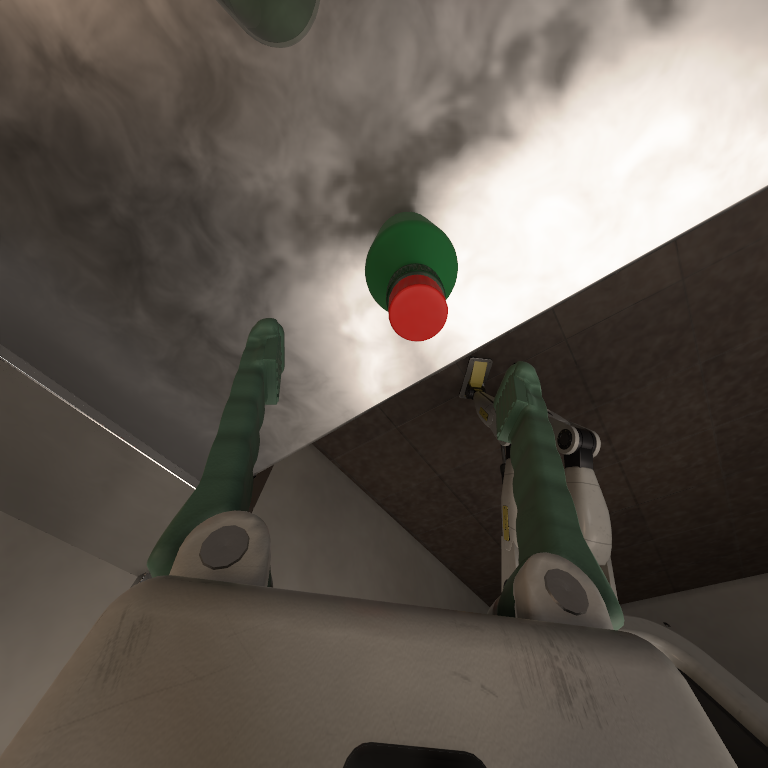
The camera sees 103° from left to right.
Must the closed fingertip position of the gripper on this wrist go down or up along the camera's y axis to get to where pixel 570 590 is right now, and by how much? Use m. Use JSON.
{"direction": "down", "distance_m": 0.058}

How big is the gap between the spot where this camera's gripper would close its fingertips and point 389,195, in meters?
0.22

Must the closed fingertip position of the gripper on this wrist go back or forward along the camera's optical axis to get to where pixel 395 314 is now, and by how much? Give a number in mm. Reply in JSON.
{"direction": "back", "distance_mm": 34}

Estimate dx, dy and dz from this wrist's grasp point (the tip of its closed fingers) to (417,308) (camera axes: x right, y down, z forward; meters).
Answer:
(0.009, -0.024, -0.036)

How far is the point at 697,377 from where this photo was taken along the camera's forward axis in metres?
1.40

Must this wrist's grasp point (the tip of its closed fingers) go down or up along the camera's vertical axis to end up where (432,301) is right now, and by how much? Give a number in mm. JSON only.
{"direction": "up", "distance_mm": 26}

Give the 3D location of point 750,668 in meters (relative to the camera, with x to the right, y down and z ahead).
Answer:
(2.407, 1.869, 1.983)

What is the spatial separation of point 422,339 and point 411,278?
0.099 ft

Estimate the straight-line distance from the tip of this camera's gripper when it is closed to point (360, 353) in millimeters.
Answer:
230

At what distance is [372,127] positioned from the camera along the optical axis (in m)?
0.28

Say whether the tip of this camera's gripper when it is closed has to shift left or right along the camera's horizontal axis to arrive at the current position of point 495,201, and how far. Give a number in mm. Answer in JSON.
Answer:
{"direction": "right", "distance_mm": 106}

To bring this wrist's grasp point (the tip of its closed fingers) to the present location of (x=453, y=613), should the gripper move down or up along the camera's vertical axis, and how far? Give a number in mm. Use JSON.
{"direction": "down", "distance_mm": 52}

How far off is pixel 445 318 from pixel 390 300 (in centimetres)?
2.8

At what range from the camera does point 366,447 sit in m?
1.72

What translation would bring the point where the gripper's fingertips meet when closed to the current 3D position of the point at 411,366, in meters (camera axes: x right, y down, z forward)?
(0.031, -0.012, 0.232)

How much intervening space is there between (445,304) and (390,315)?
0.03m

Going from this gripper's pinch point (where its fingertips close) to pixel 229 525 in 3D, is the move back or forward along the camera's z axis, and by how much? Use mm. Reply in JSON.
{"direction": "back", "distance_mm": 108}

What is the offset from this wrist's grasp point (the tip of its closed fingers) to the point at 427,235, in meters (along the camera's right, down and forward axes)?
(0.022, -0.084, 0.018)

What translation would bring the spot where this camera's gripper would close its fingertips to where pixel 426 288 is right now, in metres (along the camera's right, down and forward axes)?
(0.013, -0.031, -0.041)

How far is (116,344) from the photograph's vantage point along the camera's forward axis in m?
0.41
